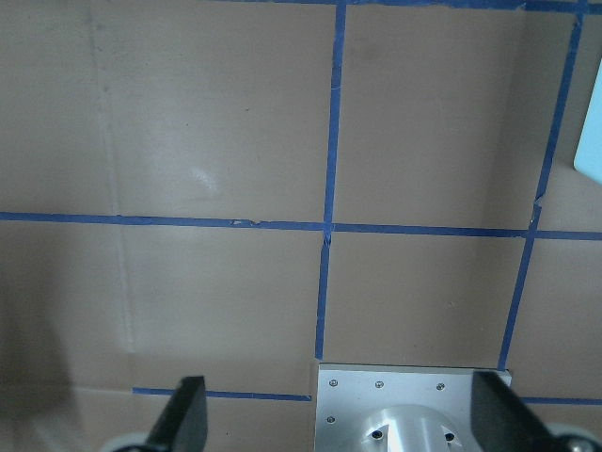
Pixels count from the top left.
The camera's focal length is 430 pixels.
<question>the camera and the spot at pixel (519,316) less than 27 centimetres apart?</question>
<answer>No.</answer>
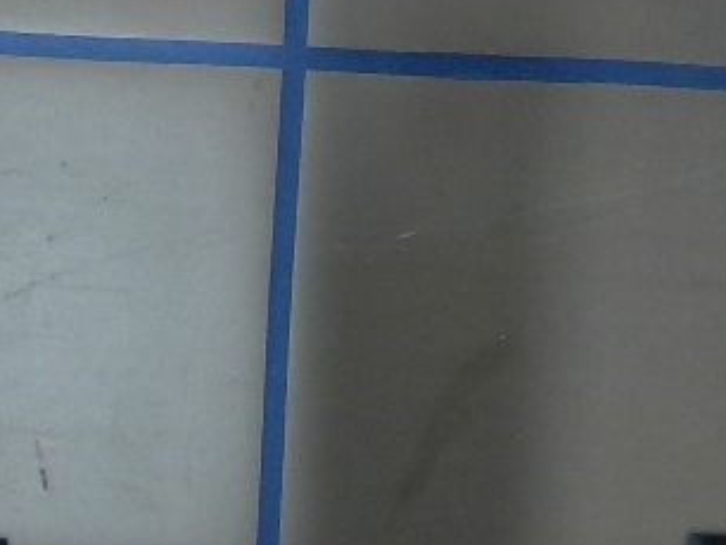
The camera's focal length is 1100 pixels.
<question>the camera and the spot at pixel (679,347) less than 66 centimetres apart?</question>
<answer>Yes.</answer>
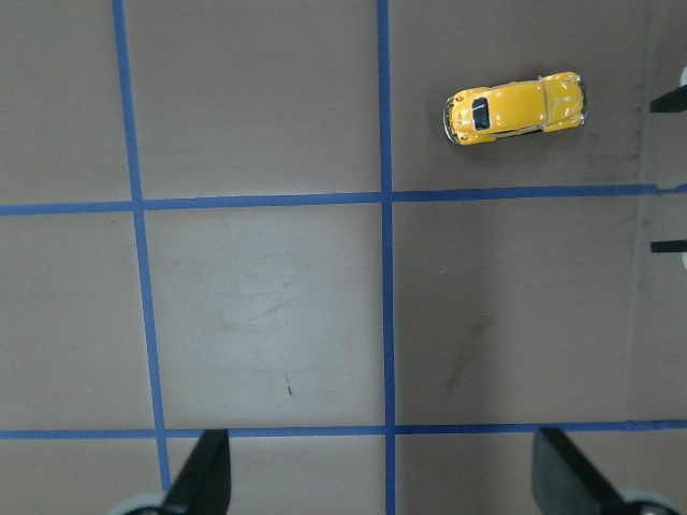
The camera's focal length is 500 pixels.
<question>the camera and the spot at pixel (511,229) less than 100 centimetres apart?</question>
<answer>Yes.</answer>
